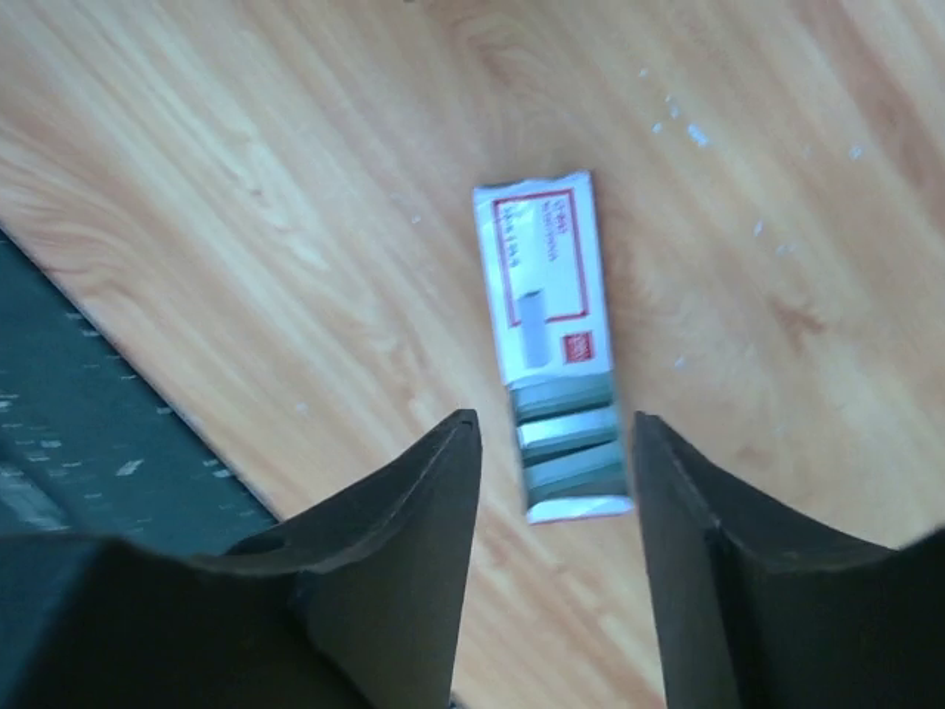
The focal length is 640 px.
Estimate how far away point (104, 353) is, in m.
0.232
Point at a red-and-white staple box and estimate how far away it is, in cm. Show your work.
Location: (545, 272)
Edge pixels: (531, 180), (573, 519)
Size in pixels = sqrt((573 - 531)^2 + (519 - 180)^2) = 342 px
Physical size ≈ 12.2 cm
Distance = focal length * physical size / size in pixels = 640 * 12.2 / 342 = 22.8 cm
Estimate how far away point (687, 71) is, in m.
0.208
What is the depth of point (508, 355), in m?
0.219
